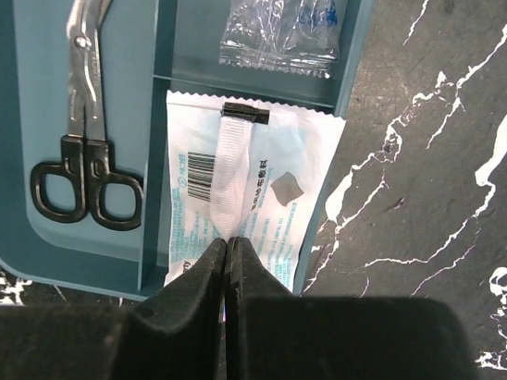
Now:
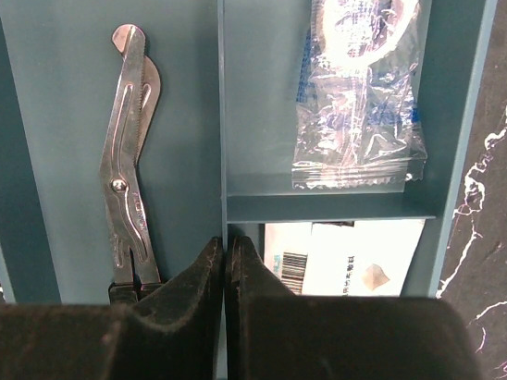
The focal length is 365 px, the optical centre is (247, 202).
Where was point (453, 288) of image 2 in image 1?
[352, 229]
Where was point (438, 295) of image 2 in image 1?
[336, 230]
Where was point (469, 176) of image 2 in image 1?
[391, 125]
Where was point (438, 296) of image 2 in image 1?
[337, 231]
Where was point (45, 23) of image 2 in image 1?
out of view
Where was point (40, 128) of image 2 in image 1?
out of view
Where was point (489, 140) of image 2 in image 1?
[417, 99]
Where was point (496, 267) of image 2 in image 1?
[393, 222]
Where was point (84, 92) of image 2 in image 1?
out of view
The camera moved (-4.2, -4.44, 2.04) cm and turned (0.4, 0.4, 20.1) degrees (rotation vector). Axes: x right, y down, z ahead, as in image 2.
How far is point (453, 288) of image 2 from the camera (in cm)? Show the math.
Same point in image 1: (352, 229)
Lens distortion: small
Corrected for the turn = (352, 229) rotated by (-0.4, -0.4, -20.1) degrees = (353, 194)
Parallax in x = 353 - 453 = -100 px
Pixels from centre = 353 - 247 = 106 px
Depth = (focal length * move right - pixels from centre * move ahead) / parallax = (365 * (-4.2) - 106 * 2.04) / (-100) = (-1533 - 216.24) / (-100) = -1749.24 / (-100) = 17.5 cm
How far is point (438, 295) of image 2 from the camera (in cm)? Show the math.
Same point in image 1: (336, 230)
Lens distortion: small
Corrected for the turn = (336, 230) rotated by (-0.4, -0.4, -20.1) degrees = (338, 201)
Parallax in x = 338 - 438 = -100 px
Pixels from centre = 338 - 247 = 91 px
Depth = (focal length * move right - pixels from centre * move ahead) / parallax = (365 * (-4.2) - 91 * 2.04) / (-100) = (-1533 - 185.64) / (-100) = -1718.64 / (-100) = 17.2 cm
